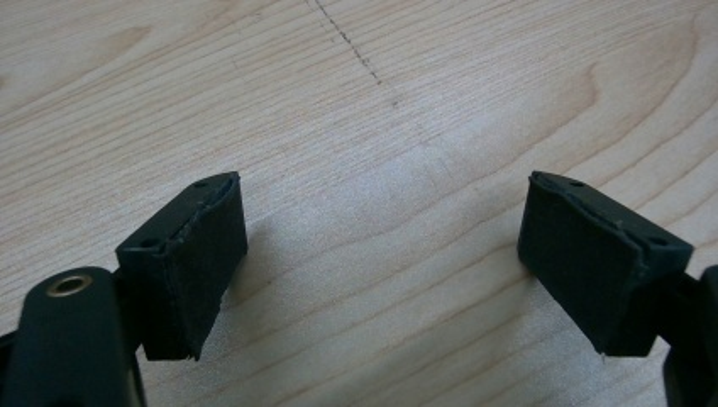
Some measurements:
What depth does the camera see the point at x=66, y=211 at in metres? Round it. 0.11 meters
Any idea how far the point at x=185, y=236 is from the point at x=537, y=192 in metres? Round it. 0.08 meters
More than 0.061 meters between the camera and the point at x=674, y=190? Yes
What is the depth value of the point at x=537, y=192 in metres? Round it. 0.08 meters
Is it the case that the point at x=317, y=121 lies farther from the camera than the point at x=185, y=236? Yes
